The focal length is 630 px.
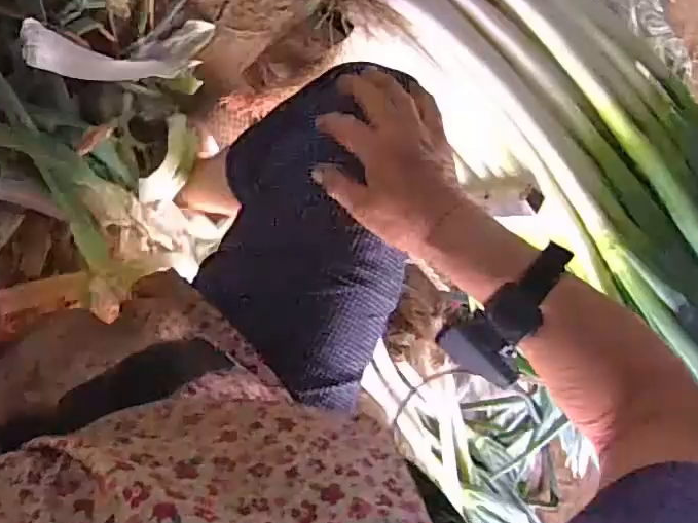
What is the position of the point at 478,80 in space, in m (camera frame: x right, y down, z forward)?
(0.143, -0.177, 0.635)

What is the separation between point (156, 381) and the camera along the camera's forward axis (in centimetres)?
32.7

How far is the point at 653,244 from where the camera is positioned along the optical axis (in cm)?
64.2

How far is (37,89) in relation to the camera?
25.30 inches

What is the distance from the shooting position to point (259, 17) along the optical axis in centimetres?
88.9

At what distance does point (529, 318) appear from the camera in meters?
0.416

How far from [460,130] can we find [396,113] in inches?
8.08

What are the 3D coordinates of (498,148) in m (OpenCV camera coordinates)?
(0.163, -0.110, 0.654)

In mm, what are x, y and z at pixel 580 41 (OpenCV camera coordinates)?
(278, -223, 653)

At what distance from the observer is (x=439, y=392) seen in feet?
3.232

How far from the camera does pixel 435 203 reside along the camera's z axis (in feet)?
1.457

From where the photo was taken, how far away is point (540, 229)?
636 mm

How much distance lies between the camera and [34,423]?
0.902 ft
